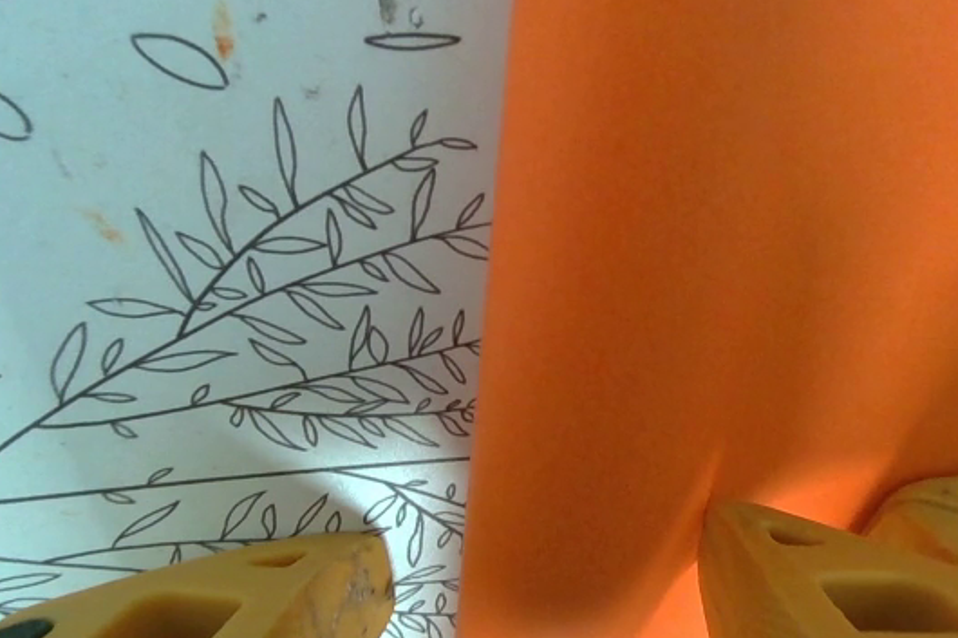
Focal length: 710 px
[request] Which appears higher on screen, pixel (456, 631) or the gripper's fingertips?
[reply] The gripper's fingertips are higher in the shot.
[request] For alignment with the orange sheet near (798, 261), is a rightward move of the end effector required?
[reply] yes
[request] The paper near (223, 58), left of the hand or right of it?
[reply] Looks like left.
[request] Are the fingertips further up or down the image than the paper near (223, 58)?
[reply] The fingertips are further down in the image.
